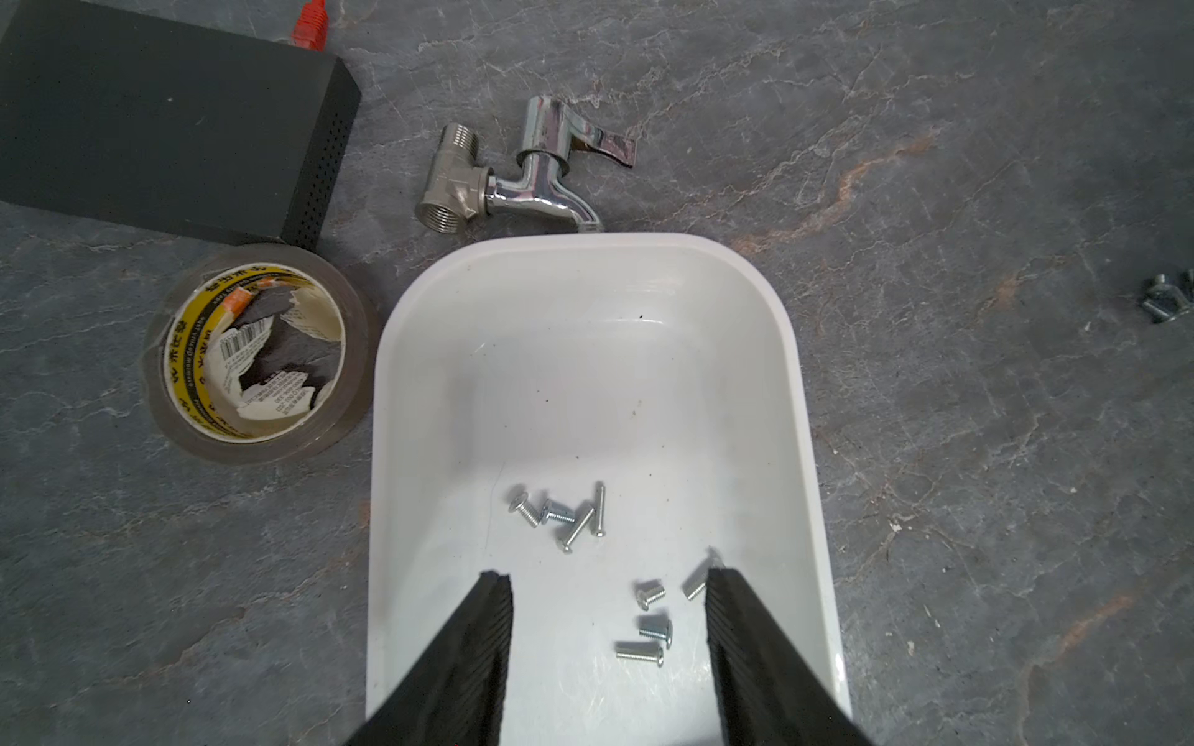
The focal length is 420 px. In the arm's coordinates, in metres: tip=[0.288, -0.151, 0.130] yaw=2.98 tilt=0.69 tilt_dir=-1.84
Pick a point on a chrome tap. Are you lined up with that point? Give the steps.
Chrome tap: pixel (539, 188)
Where the gripper would land if lowered vertically: (582, 523)
Error right in the picture ≈ -0.024 m
Error up in the picture ≈ 0.160 m
Picture right, in the arm's axes = (cos(yaw), sin(yaw)) = (cos(2.98), sin(2.98)) = (-0.987, 0.161)
Picture up, in the arm's axes = (-sin(yaw), cos(yaw)) = (-0.161, -0.987)
Move = error right × picture right + error up × picture up = -0.024 × (-0.987, 0.161) + 0.160 × (-0.161, -0.987) = (-0.002, -0.162) m
New position = tip + move = (0.288, -0.151) + (-0.002, -0.162) = (0.286, -0.313) m
Distance to move = √((-0.002)² + (-0.162)²) = 0.162 m
Lined up (within 0.02 m)? 0.162 ≥ 0.02, so no
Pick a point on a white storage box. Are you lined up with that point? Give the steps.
White storage box: pixel (801, 414)
Where the gripper would land if lowered vertically: (582, 523)
Error right in the picture ≈ 0.082 m
Error up in the picture ≈ 0.045 m
Picture right, in the arm's axes = (cos(yaw), sin(yaw)) = (cos(2.98), sin(2.98)) = (-0.987, 0.161)
Picture up, in the arm's axes = (-sin(yaw), cos(yaw)) = (-0.161, -0.987)
Move = error right × picture right + error up × picture up = 0.082 × (-0.987, 0.161) + 0.045 × (-0.161, -0.987) = (-0.088, -0.031) m
New position = tip + move = (0.288, -0.151) + (-0.088, -0.031) = (0.200, -0.182) m
Distance to move = √((-0.088)² + (-0.031)²) = 0.093 m
Lined up (within 0.02 m)? 0.093 ≥ 0.02, so no
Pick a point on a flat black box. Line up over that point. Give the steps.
Flat black box: pixel (162, 117)
Where the gripper would land if lowered vertically: (582, 523)
Error right in the picture ≈ -0.210 m
Error up in the picture ≈ 0.185 m
Picture right, in the arm's axes = (cos(yaw), sin(yaw)) = (cos(2.98), sin(2.98)) = (-0.987, 0.161)
Picture up, in the arm's axes = (-sin(yaw), cos(yaw)) = (-0.161, -0.987)
Move = error right × picture right + error up × picture up = -0.210 × (-0.987, 0.161) + 0.185 × (-0.161, -0.987) = (0.177, -0.216) m
New position = tip + move = (0.288, -0.151) + (0.177, -0.216) = (0.465, -0.367) m
Distance to move = √(0.177² + (-0.216)²) = 0.279 m
Lined up to begin with (within 0.02 m)? 0.279 ≥ 0.02, so no
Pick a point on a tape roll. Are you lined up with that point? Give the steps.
Tape roll: pixel (259, 361)
Where the gripper would land if lowered vertically: (582, 523)
Error right in the picture ≈ -0.165 m
Error up in the picture ≈ 0.075 m
Picture right, in the arm's axes = (cos(yaw), sin(yaw)) = (cos(2.98), sin(2.98)) = (-0.987, 0.161)
Picture up, in the arm's axes = (-sin(yaw), cos(yaw)) = (-0.161, -0.987)
Move = error right × picture right + error up × picture up = -0.165 × (-0.987, 0.161) + 0.075 × (-0.161, -0.987) = (0.151, -0.101) m
New position = tip + move = (0.288, -0.151) + (0.151, -0.101) = (0.439, -0.252) m
Distance to move = √(0.151² + (-0.101)²) = 0.182 m
Lined up (within 0.02 m)? 0.182 ≥ 0.02, so no
